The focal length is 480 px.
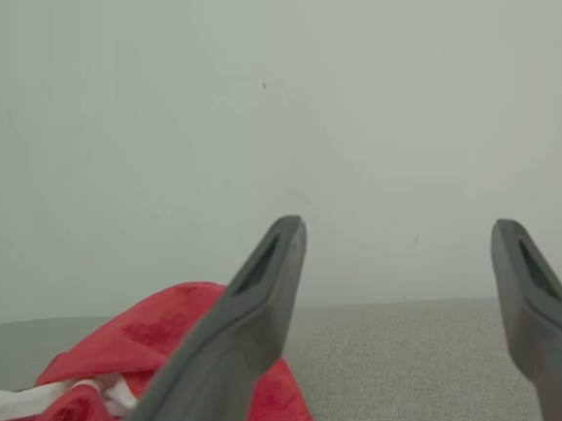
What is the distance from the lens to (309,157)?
27.30 inches

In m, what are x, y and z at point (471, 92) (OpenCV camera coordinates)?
(0.244, -0.153, 0.581)

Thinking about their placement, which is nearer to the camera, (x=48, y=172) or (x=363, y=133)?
(x=363, y=133)

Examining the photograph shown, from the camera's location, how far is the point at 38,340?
61.2 centimetres

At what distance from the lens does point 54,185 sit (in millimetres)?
870

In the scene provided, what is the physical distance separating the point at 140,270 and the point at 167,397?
2.679 ft

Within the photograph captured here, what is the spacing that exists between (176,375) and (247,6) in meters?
0.652

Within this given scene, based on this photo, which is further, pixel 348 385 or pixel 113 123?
pixel 113 123

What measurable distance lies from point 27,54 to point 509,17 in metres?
0.708

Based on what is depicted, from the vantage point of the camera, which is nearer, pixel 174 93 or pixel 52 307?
pixel 174 93

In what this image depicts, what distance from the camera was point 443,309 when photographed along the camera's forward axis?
0.467m

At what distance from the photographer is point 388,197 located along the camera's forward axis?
2.197ft

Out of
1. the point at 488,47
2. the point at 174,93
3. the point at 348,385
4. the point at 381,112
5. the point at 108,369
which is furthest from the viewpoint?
the point at 174,93

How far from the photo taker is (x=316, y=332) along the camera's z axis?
1.560 feet

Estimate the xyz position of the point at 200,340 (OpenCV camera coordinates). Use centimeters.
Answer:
(-1.2, 2.0, 8.3)

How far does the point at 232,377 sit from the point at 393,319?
16.22 inches

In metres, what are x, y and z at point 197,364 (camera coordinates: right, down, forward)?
(-0.012, 0.023, 0.081)

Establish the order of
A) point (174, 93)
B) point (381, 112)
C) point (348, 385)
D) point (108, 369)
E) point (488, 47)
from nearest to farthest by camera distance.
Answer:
point (108, 369) < point (348, 385) < point (488, 47) < point (381, 112) < point (174, 93)

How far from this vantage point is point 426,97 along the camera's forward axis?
60.4 cm

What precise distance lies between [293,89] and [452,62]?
22.2 cm

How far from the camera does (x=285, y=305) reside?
9.5cm

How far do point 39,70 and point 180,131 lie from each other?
24.1cm

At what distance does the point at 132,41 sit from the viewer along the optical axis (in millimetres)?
735
